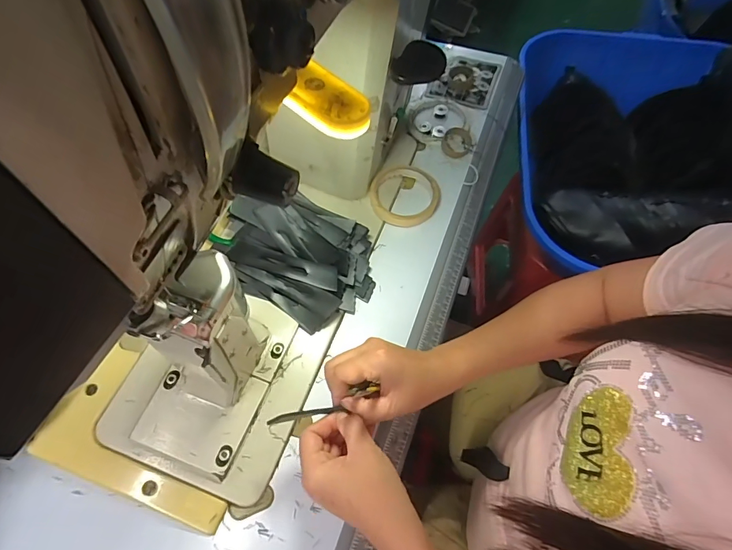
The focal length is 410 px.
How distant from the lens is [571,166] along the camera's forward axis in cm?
73.1

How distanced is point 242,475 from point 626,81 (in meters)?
1.025

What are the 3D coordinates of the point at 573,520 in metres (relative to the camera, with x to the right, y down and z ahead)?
(0.128, 0.152, 0.255)

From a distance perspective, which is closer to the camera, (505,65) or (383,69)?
(383,69)

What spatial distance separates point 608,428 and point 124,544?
1.366 feet

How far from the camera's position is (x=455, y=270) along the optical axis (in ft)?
1.734

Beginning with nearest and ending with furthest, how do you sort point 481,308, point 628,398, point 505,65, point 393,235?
point 628,398 < point 393,235 < point 505,65 < point 481,308

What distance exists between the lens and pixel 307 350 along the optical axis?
462 mm

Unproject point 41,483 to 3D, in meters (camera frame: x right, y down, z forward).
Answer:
(-0.318, 0.204, 0.403)

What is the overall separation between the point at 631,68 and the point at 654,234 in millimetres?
458

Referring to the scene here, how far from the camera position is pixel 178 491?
0.390 meters

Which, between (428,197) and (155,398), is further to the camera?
(428,197)

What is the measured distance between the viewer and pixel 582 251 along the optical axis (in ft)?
2.102

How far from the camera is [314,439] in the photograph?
0.342 m

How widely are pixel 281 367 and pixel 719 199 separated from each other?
70.4 centimetres

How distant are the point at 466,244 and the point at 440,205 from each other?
6.3 centimetres

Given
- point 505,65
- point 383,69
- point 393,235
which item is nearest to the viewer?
point 383,69

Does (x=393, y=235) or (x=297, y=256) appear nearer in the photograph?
(x=297, y=256)

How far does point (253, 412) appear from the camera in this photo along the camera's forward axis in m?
0.418

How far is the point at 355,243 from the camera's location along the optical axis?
50.5cm

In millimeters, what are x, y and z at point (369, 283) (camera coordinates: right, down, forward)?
(5, 11, 499)

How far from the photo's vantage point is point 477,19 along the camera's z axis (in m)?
2.050

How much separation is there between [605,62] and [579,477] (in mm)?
921
